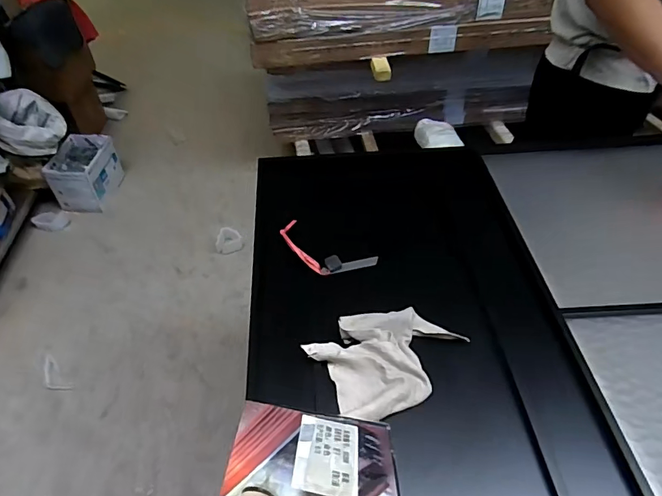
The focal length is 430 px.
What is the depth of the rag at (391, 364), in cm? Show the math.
Opposite edges: (339, 414), (468, 339)
Real span ≈ 20.8 cm
Apparent span = √((468 − 339)² + (414 − 339)²) = 149 px
Depth = focal length × real span ÷ apparent span = 430 × 20.8 ÷ 149 = 60.0 cm
